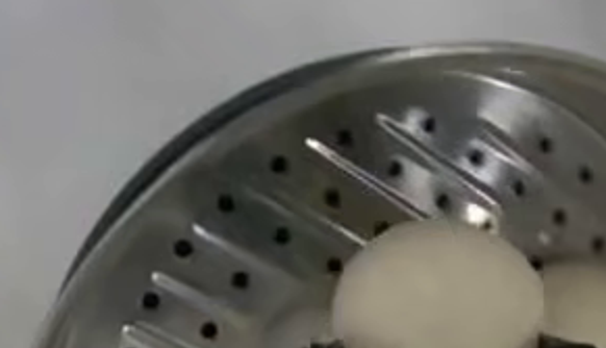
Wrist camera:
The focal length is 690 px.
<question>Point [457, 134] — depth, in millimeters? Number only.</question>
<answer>269</answer>
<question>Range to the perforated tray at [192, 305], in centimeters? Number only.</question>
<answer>27.0</answer>
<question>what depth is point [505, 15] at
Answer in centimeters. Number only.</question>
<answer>43.4</answer>
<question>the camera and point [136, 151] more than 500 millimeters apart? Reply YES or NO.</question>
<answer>NO</answer>
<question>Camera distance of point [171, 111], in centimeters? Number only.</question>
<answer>40.8</answer>
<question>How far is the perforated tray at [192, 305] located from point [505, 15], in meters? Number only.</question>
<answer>0.283</answer>
